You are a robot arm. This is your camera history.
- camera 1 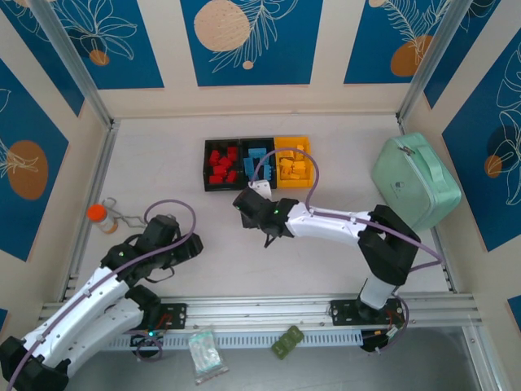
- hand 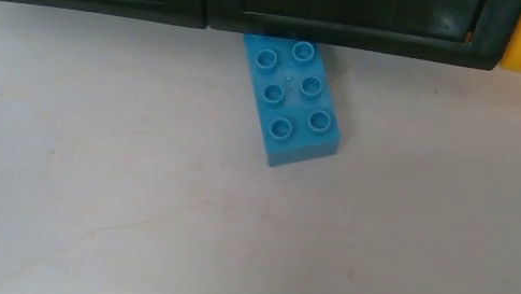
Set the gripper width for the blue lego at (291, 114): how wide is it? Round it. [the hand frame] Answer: 3 cm.
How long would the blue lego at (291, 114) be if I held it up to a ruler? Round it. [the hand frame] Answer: 5 cm.
